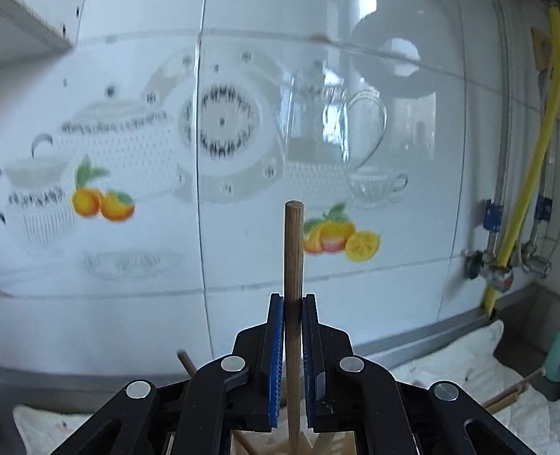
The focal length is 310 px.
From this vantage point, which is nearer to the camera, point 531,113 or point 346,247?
point 346,247

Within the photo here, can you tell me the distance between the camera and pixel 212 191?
10.94 inches

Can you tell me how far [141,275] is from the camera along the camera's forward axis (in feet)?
0.915

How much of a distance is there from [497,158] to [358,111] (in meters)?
0.257

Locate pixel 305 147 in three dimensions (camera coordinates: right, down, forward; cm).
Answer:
(2.4, -7.7, 29.1)

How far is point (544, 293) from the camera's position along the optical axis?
1.501 ft

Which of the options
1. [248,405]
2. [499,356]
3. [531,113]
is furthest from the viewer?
[499,356]

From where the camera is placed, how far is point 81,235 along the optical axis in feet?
0.825

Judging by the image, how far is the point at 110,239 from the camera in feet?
0.857

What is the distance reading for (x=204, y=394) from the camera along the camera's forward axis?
0.068m

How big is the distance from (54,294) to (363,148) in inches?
14.37

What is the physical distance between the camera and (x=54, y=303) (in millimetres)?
258

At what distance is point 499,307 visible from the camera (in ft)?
1.415

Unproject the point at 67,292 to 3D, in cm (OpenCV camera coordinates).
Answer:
(-22.2, 6.8, 26.0)

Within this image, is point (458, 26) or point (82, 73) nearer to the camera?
point (82, 73)

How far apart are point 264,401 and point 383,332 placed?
1.193 feet

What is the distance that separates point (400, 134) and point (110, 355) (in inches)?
16.30

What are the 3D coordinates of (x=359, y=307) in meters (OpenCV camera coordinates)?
(0.097, 0.099, 0.362)

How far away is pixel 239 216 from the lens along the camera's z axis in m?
0.291

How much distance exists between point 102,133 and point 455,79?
0.408m

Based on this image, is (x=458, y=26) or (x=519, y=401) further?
(x=519, y=401)

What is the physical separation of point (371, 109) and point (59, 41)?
31.3 cm

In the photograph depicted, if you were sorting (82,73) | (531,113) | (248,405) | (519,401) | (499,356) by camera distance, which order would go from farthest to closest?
(499,356), (531,113), (519,401), (82,73), (248,405)
